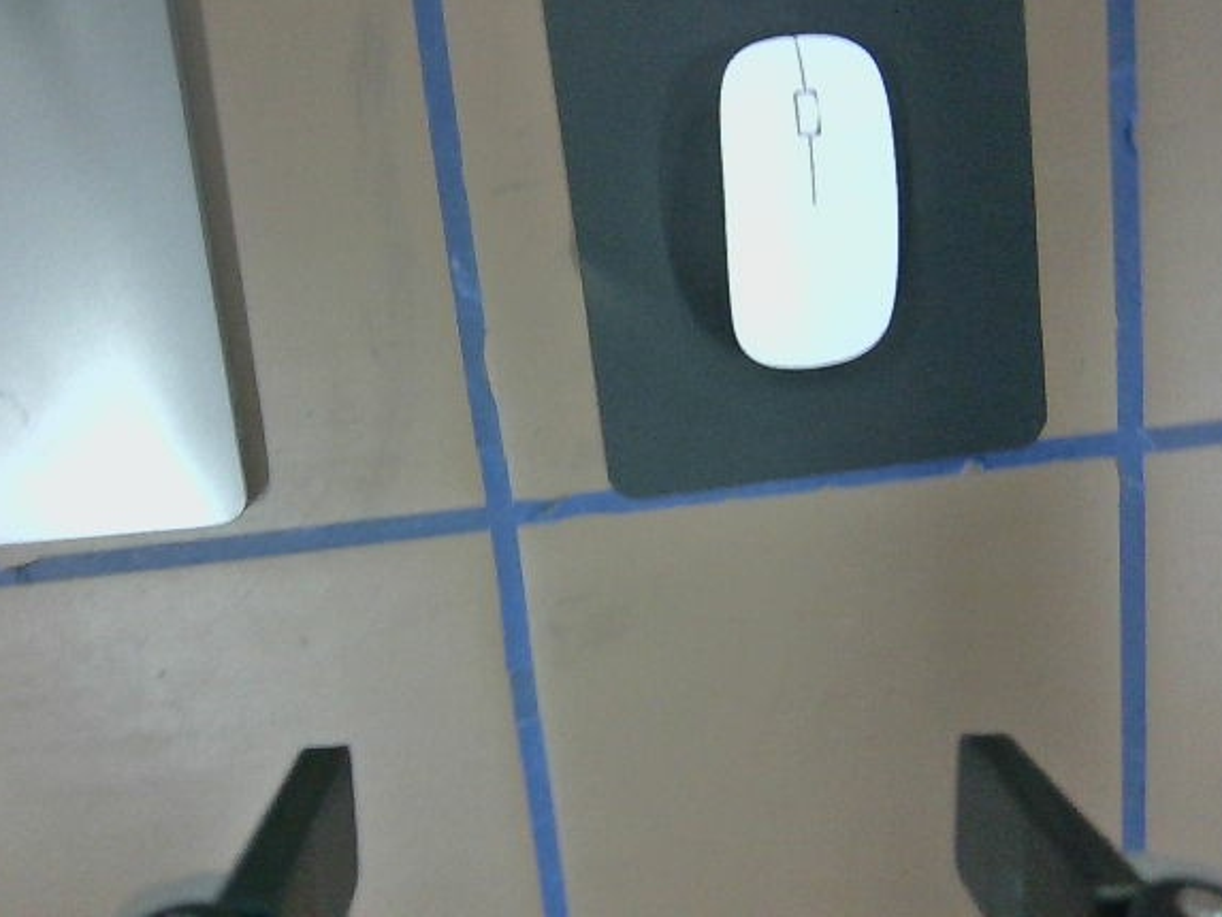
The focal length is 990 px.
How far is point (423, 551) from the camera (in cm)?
37.3
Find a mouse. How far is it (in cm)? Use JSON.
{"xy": [807, 126], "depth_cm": 32.6}
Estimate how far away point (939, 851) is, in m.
0.401
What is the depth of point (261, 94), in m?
0.342
